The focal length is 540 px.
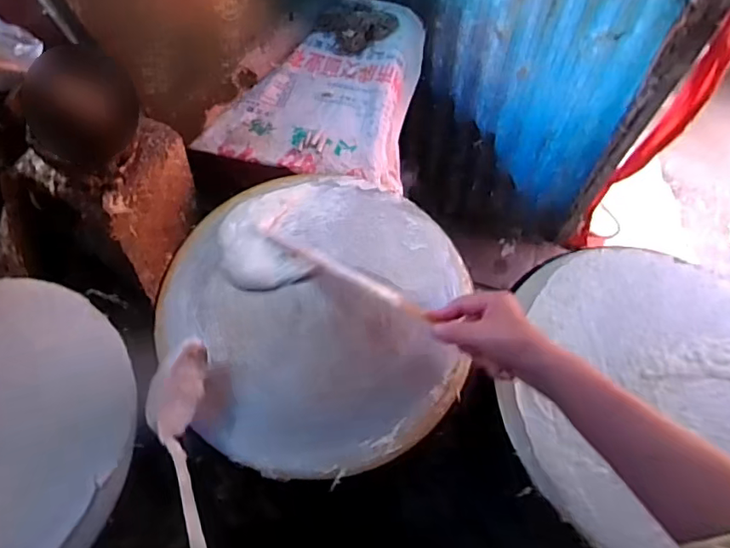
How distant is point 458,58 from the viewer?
1174 mm

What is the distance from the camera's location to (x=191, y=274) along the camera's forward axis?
66.2 cm

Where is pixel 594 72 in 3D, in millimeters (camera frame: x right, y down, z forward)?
(461, -413, 1095)

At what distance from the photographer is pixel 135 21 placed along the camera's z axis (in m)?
0.754

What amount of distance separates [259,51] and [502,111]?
23.64 inches

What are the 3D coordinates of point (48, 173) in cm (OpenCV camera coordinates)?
(-49.2, -15.6, 77.6)

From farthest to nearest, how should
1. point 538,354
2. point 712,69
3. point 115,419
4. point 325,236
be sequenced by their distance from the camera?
point 712,69 → point 325,236 → point 115,419 → point 538,354

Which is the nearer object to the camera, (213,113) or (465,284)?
(465,284)

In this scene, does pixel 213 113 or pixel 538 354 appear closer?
pixel 538 354

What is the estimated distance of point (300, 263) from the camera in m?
0.650

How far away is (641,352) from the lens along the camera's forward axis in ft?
2.238

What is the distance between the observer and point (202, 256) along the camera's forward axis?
0.671 meters

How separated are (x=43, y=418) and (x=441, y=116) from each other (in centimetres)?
109.2

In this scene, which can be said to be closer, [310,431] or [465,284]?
[310,431]

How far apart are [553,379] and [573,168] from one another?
3.305ft

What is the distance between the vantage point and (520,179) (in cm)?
147.0

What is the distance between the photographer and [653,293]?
2.390ft

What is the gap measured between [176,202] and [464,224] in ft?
3.168

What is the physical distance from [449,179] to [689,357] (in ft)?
3.082

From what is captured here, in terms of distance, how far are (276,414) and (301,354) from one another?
71 millimetres

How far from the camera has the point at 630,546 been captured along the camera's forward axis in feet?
1.928

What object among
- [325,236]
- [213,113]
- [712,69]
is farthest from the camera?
[712,69]

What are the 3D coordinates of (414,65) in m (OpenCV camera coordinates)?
(0.103, -0.445, 1.107)
